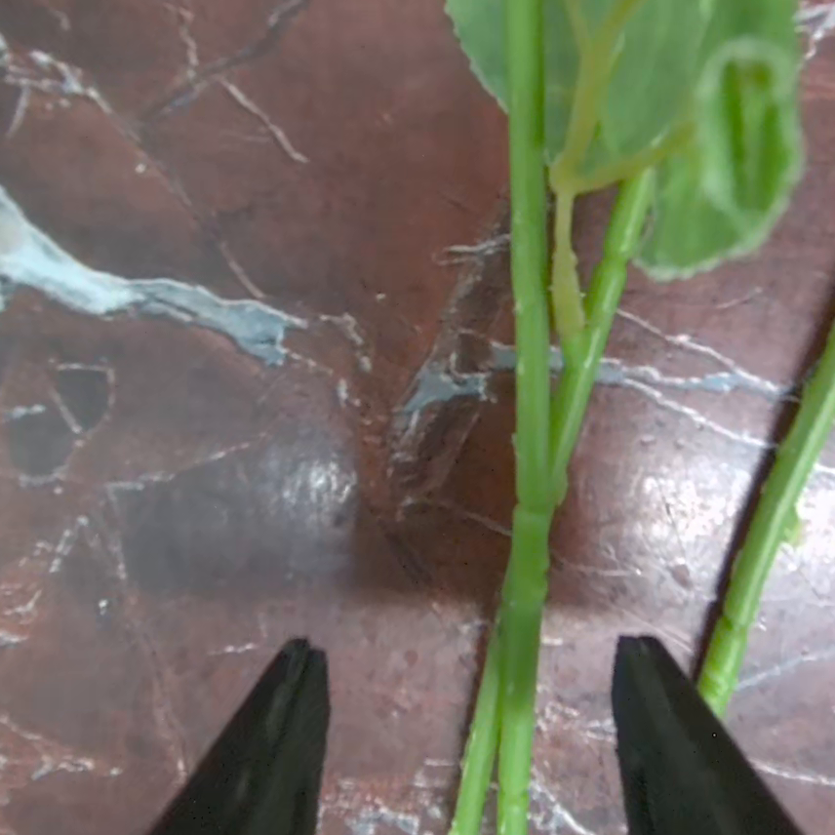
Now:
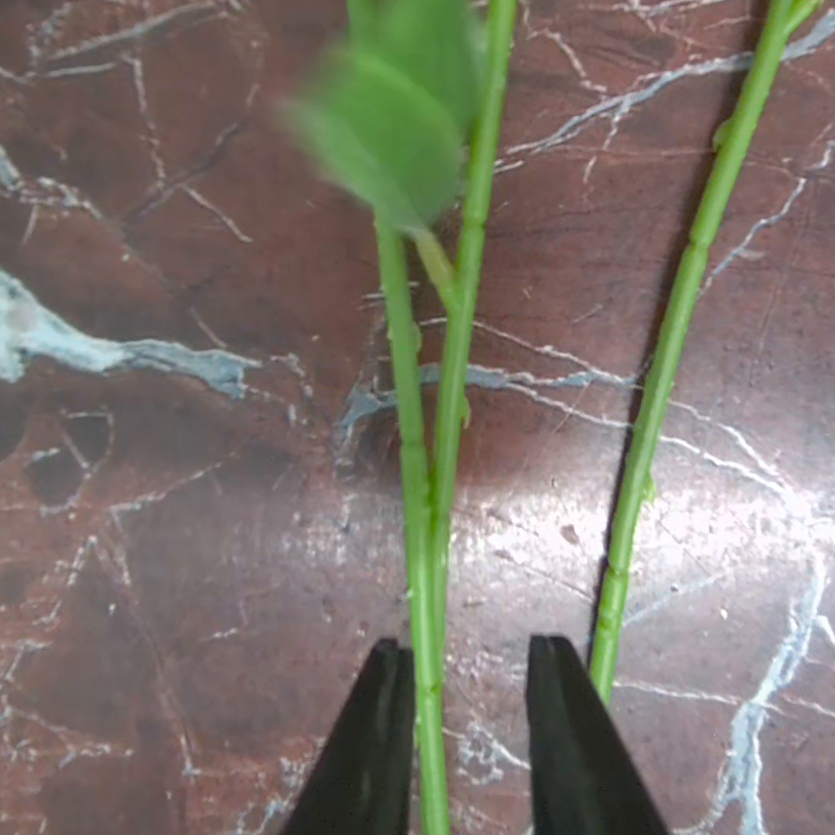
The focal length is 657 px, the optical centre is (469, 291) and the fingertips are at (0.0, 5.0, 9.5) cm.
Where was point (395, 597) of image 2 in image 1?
[453, 627]
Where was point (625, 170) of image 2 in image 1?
[820, 108]
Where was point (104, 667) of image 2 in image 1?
[91, 672]
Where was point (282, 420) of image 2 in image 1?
[330, 398]
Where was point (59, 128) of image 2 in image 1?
out of view
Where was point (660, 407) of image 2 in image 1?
[822, 427]
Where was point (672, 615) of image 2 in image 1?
[797, 683]
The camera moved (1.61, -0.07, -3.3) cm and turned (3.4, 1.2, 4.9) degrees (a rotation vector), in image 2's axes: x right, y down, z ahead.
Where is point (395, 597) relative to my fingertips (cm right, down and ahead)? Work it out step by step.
Match in image 1: (453, 627)
Lens distortion: small
Without the rotation = (453, 627) rotated by (-3.4, -1.2, -4.9) degrees = (470, 679)
Parallax in y = 679 - 597 = 82 px
Pixels from centre = 679 - 291 = 388 px
Depth = (focal length · move down - pixels from centre · move ahead) / parallax = (657 · (-0.07) - 388 · (-3.3)) / 82 = (-45.99 - (-1280.4)) / 82 = 1234.41 / 82 = 15.1 cm
Right of the camera ≈ -1.7 cm
Down from the camera ≈ 6.5 cm
Offset = (right, down, depth) - fingertips = (-1.7, 6.5, 15.1) - (0.0, 5.0, 9.5) = (-1.7, 1.5, 5.6) cm
Is that point where the fingertips would close? no
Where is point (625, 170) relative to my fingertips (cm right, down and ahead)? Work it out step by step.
Match in image 1: (820, 108)
Lens distortion: small
Without the rotation = (820, 108) rotated by (-3.4, -1.2, -4.9) degrees = (782, 123)
Parallax in x = 782 - 625 = 157 px
Pixels from centre = 782 - 469 = 313 px
Depth = (focal length · move right - pixels from centre · move ahead) / parallax = (657 · 1.61 - 313 · (-3.3)) / 157 = (1057.77 - (-1032.9)) / 157 = 2090.67 / 157 = 13.3 cm
Right of the camera ≈ 3.2 cm
Down from the camera ≈ -2.3 cm
Offset = (right, down, depth) - fingertips = (3.2, -2.3, 13.3) - (0.0, 5.0, 9.5) = (3.2, -7.3, 3.8) cm
Is that point where the fingertips would close? no
